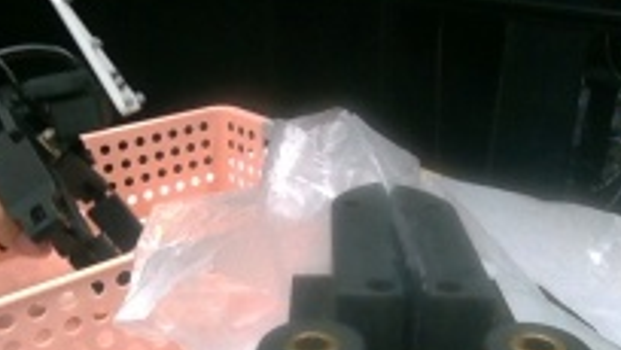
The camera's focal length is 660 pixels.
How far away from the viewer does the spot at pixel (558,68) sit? 5.4 ft
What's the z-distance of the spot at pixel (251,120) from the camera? 1.9 ft
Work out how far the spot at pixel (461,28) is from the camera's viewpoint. 4.9 ft
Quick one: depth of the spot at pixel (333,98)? 5.2 ft
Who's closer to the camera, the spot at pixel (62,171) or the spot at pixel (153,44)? the spot at pixel (62,171)
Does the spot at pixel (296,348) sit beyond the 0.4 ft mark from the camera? no
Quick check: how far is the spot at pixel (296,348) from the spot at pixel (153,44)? 4.2 ft
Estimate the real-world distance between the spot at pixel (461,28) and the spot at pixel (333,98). 1.1 ft
